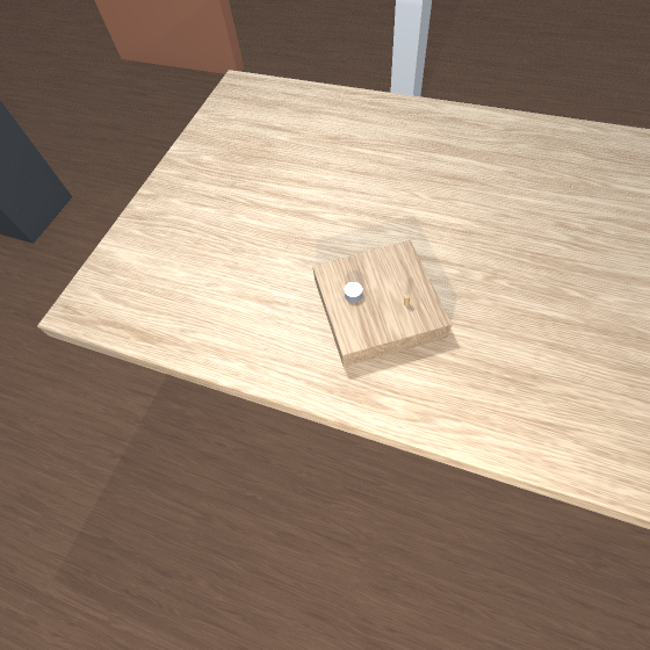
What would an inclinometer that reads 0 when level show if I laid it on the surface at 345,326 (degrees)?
0
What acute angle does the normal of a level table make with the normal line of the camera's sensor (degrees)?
30
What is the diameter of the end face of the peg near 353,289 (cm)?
2.1
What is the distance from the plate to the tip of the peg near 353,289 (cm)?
1.2
